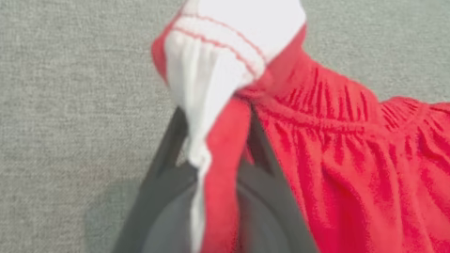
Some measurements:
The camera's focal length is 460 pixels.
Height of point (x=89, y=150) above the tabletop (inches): 0.0
